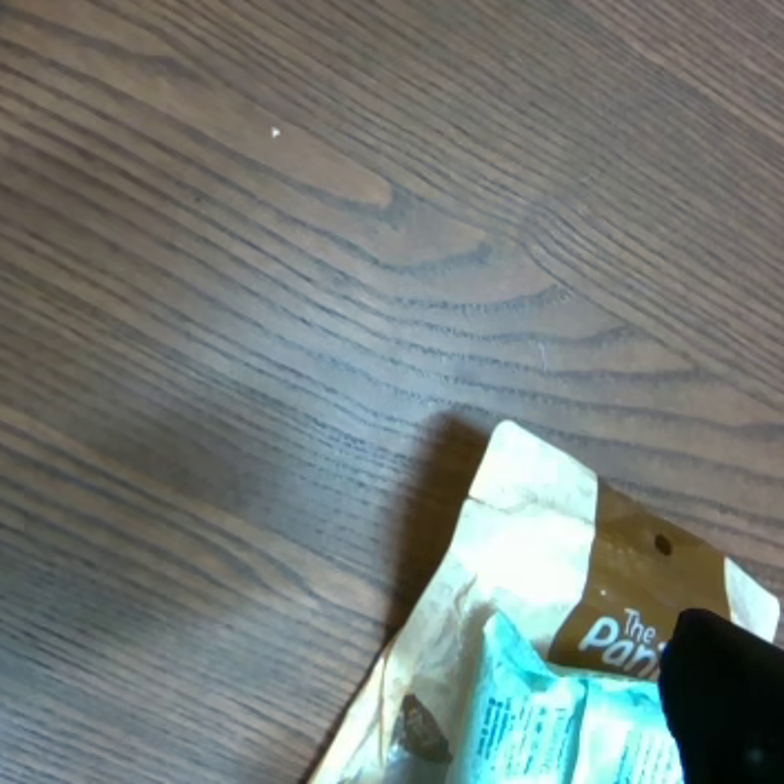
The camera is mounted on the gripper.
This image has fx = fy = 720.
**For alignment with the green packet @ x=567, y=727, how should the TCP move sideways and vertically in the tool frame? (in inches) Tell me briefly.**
Approximately 2.8 inches right and 3.9 inches down.

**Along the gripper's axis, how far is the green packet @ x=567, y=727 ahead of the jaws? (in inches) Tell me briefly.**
Estimated 2.6 inches.

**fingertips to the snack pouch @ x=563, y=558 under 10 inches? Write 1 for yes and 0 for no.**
1

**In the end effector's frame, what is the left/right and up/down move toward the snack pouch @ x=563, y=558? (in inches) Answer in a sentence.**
It's 3.0 inches right and 2.8 inches down in the gripper's frame.

